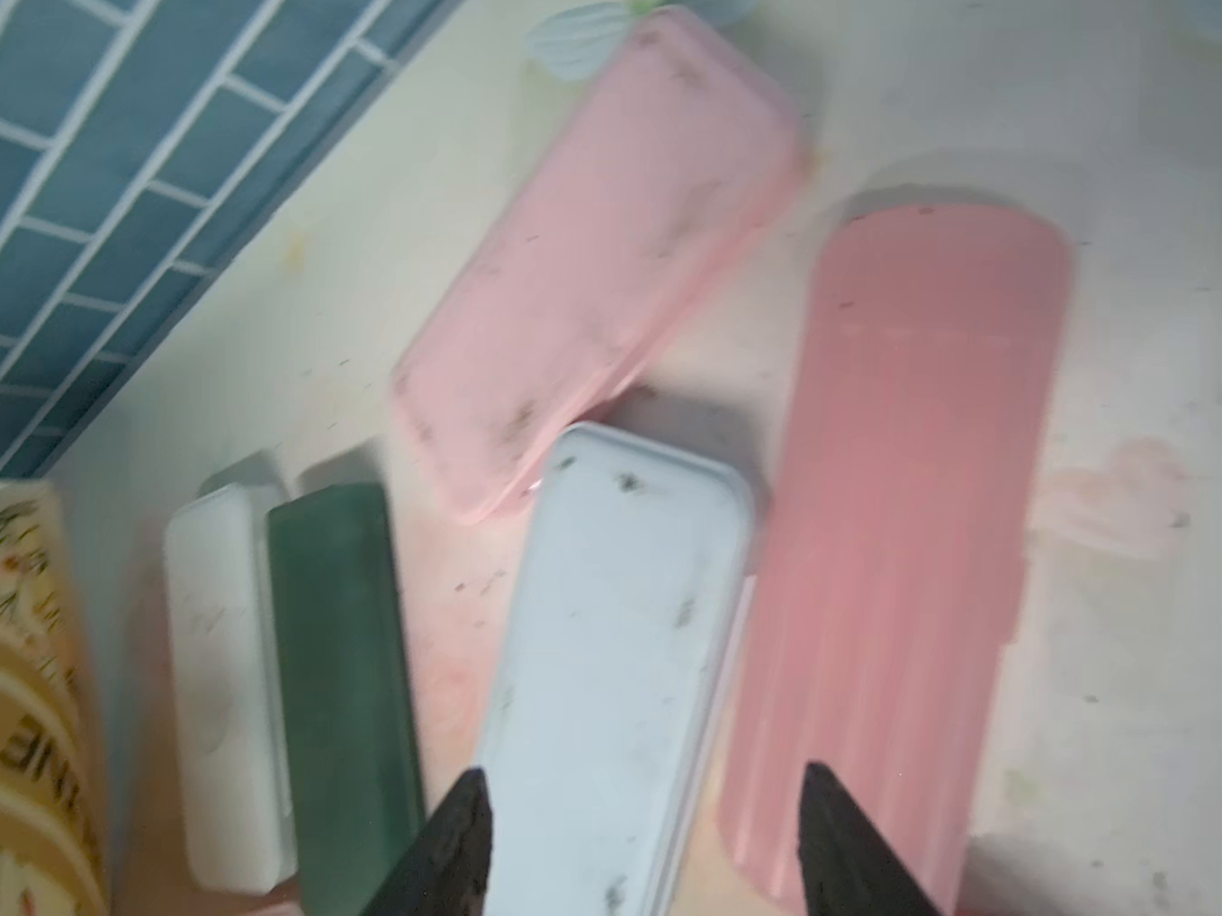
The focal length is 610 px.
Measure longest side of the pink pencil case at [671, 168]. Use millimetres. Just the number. 199
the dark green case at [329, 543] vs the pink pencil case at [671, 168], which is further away dark green case
